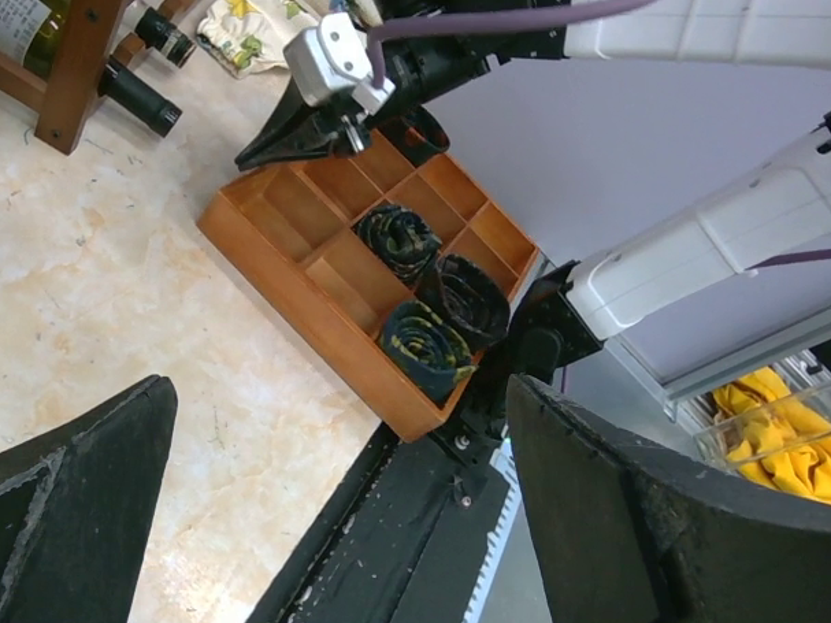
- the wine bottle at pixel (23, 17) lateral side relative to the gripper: Left.
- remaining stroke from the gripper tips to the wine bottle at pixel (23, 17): 14.4in.
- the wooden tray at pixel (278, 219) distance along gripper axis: 13.4in.
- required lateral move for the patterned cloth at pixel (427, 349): Right.
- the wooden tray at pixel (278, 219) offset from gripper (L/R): Left: 2.2in.
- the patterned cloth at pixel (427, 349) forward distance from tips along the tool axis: 8.4in.
